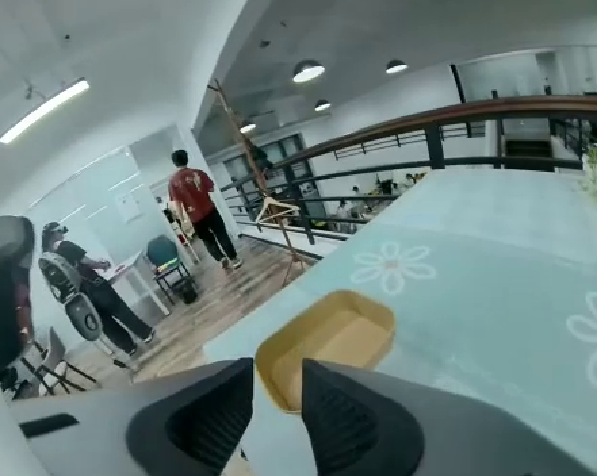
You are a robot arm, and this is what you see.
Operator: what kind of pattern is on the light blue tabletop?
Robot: it has pale flower shapes with rounded petals on it.
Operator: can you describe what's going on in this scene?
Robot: a gripper is over a light blue surface with a yellowish tray on it, in what looks like an indoor workspace. two people are standing off to the left on a wood-look floor, and there's a railing with more people seated beyond it. a wooden coat stand is near the railing and lights hang from the ceiling.
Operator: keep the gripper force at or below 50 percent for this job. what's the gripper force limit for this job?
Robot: the gripper force limit is 50 percent.
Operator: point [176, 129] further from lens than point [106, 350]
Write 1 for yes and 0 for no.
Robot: 1
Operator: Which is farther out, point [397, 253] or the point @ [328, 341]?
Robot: point [397, 253]
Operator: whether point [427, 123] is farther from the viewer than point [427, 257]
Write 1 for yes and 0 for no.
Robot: 1
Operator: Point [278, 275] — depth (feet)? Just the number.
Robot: 6.5
